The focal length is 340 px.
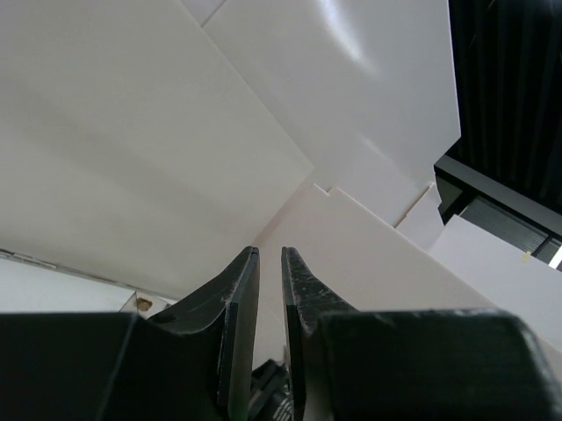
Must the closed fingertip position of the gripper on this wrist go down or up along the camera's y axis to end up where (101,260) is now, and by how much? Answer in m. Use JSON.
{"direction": "down", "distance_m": 0.087}

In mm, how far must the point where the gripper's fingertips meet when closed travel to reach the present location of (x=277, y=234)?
919

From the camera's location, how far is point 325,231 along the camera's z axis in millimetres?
992

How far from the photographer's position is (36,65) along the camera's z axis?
1.689 ft

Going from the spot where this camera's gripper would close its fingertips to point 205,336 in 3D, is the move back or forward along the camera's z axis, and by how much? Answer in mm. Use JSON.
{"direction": "back", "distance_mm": 98}

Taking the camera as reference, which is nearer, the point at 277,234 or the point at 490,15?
the point at 277,234

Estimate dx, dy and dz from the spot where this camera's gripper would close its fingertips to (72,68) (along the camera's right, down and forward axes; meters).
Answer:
(-0.332, -0.251, 0.395)

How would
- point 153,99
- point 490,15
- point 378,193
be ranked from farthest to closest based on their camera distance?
point 490,15 → point 378,193 → point 153,99

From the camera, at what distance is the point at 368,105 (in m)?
1.054

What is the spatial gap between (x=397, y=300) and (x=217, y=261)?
0.514 meters

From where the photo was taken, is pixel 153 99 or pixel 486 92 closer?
pixel 153 99

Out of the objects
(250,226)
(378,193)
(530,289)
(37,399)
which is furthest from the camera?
(530,289)

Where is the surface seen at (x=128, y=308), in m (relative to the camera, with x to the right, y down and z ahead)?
(-0.321, 0.193, 0.708)

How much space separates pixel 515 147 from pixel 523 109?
1.729 feet

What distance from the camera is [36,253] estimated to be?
0.675m

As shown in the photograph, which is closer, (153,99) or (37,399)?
(37,399)

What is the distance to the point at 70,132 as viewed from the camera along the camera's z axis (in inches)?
23.39

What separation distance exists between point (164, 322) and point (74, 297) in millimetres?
713

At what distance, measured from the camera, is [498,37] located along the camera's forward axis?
2.152 meters

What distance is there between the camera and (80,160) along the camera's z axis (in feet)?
2.068

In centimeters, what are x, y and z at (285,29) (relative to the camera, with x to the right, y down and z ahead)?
(0.5, -40.6, 74.5)

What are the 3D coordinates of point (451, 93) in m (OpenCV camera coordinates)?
(0.646, -0.468, 1.308)

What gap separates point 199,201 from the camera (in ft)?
2.816

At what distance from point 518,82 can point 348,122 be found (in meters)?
2.037

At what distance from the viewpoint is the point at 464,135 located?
132.55 inches

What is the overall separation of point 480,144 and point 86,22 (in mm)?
3536

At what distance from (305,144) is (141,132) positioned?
1.517 feet
